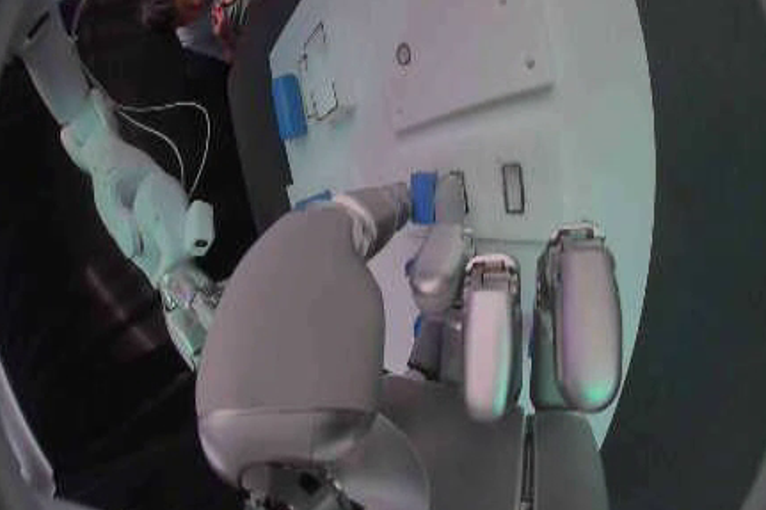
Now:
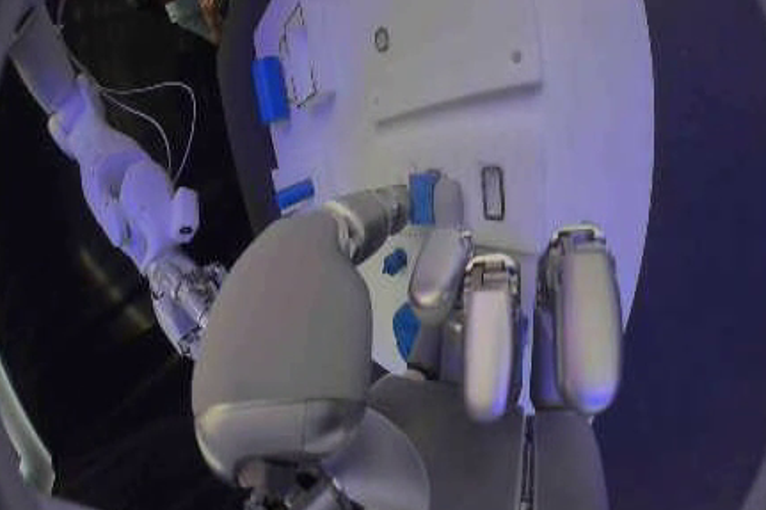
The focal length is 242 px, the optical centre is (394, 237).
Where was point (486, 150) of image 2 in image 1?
[505, 149]
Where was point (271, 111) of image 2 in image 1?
[288, 126]
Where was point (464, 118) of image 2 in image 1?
[484, 123]
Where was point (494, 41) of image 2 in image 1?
[510, 51]
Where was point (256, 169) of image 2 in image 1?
[270, 187]
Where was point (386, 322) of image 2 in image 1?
[405, 330]
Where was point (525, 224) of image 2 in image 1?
[543, 219]
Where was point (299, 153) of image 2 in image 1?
[318, 166]
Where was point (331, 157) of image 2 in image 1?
[352, 168]
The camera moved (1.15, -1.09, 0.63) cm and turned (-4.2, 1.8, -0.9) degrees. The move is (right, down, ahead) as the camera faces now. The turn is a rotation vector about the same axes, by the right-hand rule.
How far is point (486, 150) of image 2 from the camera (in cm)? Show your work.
Same point in image 1: (505, 149)
Lens distortion: too large to triangulate
Estimated depth ~ 11.6 cm
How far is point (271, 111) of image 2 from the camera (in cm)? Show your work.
Same point in image 1: (288, 126)
Lens distortion: too large to triangulate
Estimated depth ~ 23.7 cm
